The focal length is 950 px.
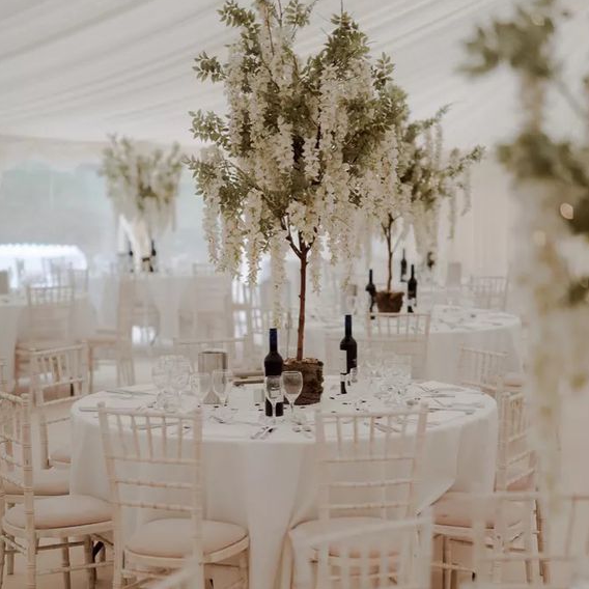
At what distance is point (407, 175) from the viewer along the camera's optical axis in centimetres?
651

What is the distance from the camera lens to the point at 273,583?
3403mm

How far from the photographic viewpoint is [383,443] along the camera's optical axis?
345cm

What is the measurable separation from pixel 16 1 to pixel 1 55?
4.99ft

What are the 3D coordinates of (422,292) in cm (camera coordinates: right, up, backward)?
(114, 1, -842)

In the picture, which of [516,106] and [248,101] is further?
[248,101]

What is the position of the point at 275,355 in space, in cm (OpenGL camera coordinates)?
(-8, -25, -395)

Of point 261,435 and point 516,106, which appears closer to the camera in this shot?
point 516,106

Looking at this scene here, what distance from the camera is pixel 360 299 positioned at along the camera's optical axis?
7.38 meters

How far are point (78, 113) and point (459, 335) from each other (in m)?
5.72

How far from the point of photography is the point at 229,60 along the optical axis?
3894 mm

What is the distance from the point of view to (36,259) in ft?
43.3

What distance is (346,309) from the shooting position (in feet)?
17.8

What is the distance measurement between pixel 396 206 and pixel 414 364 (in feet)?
3.44

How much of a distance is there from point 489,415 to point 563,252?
2.48 meters

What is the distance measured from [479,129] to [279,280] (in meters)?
9.41

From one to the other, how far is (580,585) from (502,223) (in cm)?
1304

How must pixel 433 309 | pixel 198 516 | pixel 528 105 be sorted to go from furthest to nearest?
pixel 433 309, pixel 198 516, pixel 528 105

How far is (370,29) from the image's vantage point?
734cm

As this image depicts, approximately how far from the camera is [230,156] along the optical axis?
4000mm

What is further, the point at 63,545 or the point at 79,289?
the point at 79,289

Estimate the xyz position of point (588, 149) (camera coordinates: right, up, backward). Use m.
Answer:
(0.47, 0.23, -1.52)

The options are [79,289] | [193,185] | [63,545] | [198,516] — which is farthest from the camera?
[193,185]
